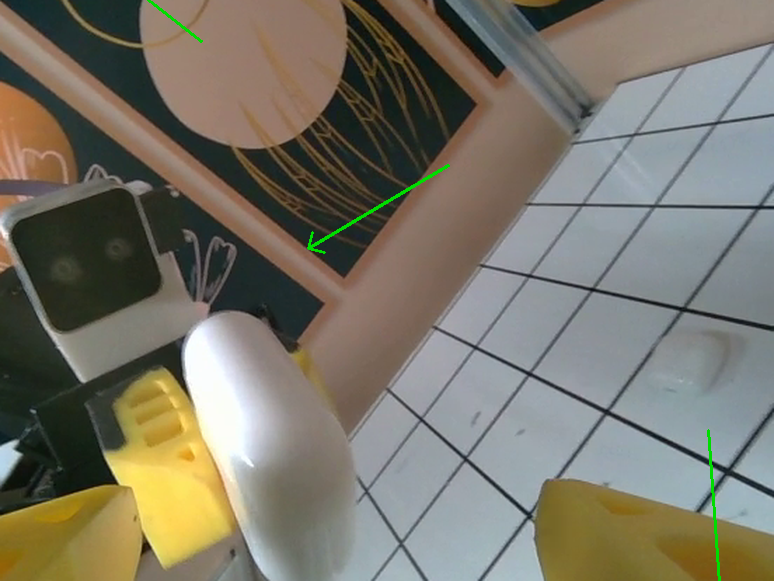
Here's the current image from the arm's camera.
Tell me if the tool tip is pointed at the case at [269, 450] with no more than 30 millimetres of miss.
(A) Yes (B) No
A
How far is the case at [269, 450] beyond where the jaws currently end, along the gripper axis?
9 millimetres.
